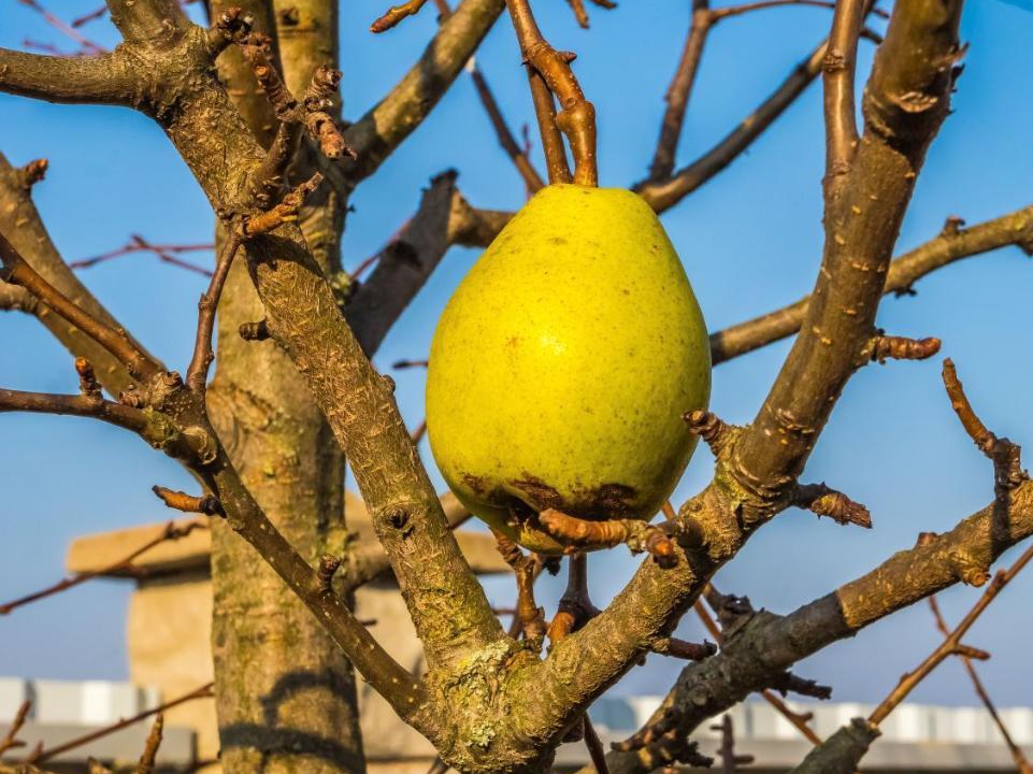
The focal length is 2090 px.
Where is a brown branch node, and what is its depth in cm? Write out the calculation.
Position in the image: (986, 436)
Edge pixels: (942, 362), (1013, 489)
Size in the image = √((1013 − 942)² + (489 − 362)²) = 145 px
True size ≈ 3.8 cm
Depth = focal length × true size ÷ size in the image = 2090 × 3.8 ÷ 145 = 54.8 cm
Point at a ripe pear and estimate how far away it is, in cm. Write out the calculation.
Position in the image: (569, 367)
Edge pixels: (525, 546), (613, 190)
Size in the image = √((613 − 525)² + (546 − 190)²) = 367 px
True size ≈ 9.2 cm
Depth = focal length × true size ÷ size in the image = 2090 × 9.2 ÷ 367 = 52.4 cm
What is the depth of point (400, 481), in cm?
56.6
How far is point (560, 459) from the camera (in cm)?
51.7
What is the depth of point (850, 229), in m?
0.444
